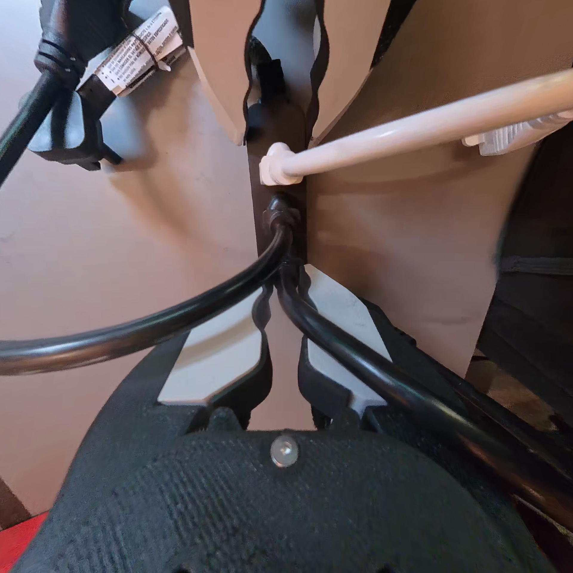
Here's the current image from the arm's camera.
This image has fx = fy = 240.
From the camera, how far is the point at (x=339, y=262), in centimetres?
approximately 22 centimetres
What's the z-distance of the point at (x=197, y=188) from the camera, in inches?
approximately 7 inches
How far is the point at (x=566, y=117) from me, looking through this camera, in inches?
approximately 4 inches
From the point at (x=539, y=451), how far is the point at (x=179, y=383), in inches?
approximately 6 inches
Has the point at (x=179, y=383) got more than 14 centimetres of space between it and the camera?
no
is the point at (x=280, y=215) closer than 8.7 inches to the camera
yes
